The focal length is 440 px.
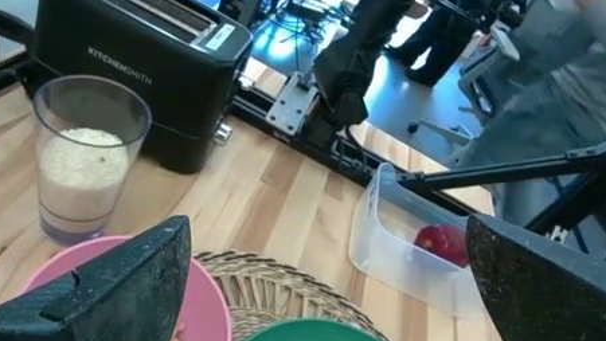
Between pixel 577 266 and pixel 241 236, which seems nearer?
pixel 577 266

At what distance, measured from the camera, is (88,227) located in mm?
388

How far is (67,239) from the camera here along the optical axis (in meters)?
0.396

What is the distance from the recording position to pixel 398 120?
2.743 metres

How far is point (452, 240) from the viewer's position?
1.895 ft

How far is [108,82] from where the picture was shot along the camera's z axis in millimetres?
364

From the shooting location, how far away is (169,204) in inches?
19.22

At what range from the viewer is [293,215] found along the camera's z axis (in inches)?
22.37

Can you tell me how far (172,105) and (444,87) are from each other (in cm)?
335.5

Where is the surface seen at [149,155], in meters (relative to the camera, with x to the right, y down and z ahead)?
(-0.183, -0.018, 0.513)

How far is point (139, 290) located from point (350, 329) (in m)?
0.378

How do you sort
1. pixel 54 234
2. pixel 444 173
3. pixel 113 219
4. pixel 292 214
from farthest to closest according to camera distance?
1. pixel 444 173
2. pixel 292 214
3. pixel 113 219
4. pixel 54 234

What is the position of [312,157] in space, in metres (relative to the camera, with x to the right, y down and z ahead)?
(0.014, -0.020, 0.671)

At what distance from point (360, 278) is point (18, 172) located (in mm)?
400

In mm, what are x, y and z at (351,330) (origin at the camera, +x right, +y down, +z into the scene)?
(46, 155, 424)

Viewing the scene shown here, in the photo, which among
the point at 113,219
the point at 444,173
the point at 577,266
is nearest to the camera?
the point at 577,266

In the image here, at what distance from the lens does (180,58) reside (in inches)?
17.24

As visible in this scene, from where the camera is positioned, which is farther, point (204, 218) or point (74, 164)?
point (204, 218)

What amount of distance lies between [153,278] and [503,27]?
6.340 feet

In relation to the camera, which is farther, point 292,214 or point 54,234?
point 292,214

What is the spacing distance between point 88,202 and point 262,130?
1.104ft

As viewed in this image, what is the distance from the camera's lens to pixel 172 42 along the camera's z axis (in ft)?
1.423

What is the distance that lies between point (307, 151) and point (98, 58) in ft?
1.063
